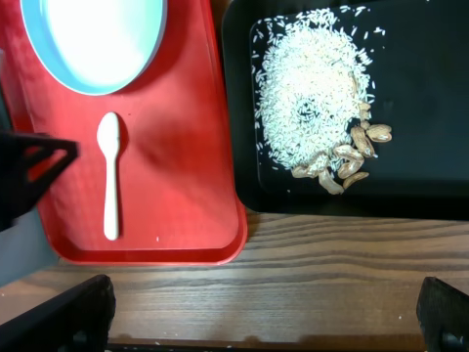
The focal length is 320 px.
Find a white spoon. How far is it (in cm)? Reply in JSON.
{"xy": [108, 138], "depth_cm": 36.6}
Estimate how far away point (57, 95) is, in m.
0.386
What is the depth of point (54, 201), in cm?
42.6
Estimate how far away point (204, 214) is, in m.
0.356
